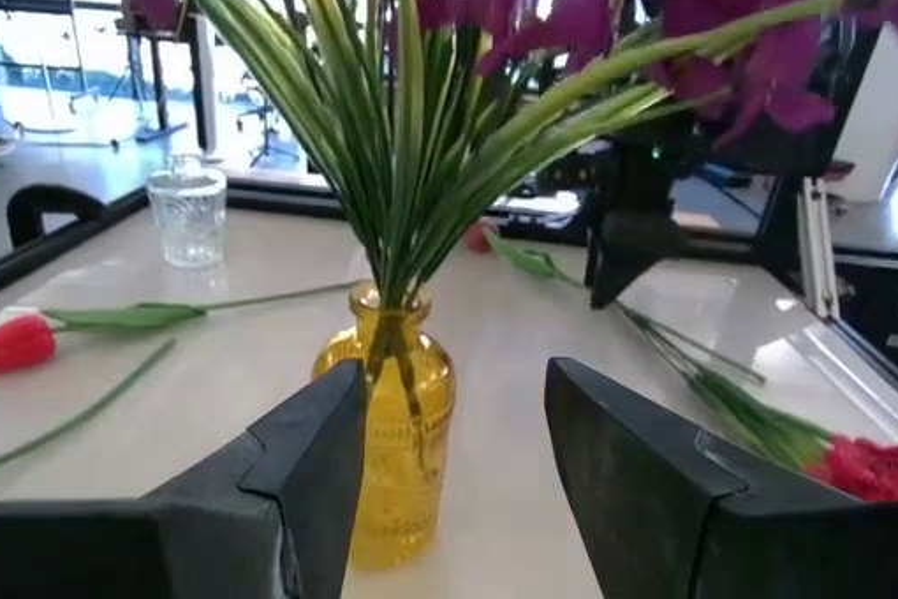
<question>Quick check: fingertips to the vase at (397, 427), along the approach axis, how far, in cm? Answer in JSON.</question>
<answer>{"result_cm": 8.7}</answer>
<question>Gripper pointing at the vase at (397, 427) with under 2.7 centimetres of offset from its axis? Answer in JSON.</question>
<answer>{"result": false}</answer>
